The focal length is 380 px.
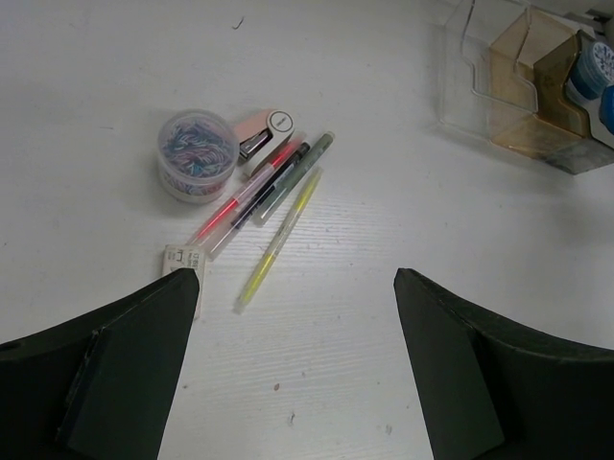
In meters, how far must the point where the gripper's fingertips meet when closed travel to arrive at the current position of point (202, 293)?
0.172

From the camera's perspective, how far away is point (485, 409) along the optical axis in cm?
7.3

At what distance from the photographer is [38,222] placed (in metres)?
0.271

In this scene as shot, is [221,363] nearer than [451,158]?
Yes

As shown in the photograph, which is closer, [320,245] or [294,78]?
[320,245]

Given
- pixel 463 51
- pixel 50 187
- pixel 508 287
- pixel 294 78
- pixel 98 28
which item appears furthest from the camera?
pixel 463 51

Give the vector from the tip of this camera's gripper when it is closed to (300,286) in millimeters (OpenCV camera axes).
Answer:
(-2, 28, 179)

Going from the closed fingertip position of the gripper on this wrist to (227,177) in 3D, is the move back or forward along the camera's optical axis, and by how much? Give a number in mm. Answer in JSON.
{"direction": "forward", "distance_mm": 137}

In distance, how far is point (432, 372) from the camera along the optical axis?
10.5 centimetres

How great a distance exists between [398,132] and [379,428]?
29.5 centimetres

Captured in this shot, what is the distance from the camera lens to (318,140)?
372 mm

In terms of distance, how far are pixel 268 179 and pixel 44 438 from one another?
0.285m

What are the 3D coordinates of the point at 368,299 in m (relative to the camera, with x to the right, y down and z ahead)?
(0.055, 0.059, 0.348)

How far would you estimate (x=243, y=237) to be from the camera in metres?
0.321

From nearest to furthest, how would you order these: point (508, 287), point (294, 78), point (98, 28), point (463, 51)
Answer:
point (98, 28) → point (294, 78) → point (508, 287) → point (463, 51)

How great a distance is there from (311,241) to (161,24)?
24.4 centimetres

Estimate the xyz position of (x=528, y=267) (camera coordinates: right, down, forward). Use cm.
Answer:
(25.1, 3.7, 42.7)

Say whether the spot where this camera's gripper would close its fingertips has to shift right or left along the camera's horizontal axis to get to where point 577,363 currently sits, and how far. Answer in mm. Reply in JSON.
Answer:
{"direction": "right", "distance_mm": 40}

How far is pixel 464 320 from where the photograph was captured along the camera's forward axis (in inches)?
3.50

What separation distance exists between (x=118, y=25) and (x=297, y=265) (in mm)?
267

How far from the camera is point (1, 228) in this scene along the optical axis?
0.263 metres

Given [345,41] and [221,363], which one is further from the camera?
[345,41]

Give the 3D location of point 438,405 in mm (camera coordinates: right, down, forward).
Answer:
(35, 46, 100)

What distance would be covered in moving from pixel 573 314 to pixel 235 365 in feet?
1.287

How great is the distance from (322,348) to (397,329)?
0.077m

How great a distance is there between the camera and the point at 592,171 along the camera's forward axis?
51.5 centimetres

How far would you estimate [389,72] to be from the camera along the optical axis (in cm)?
42.8
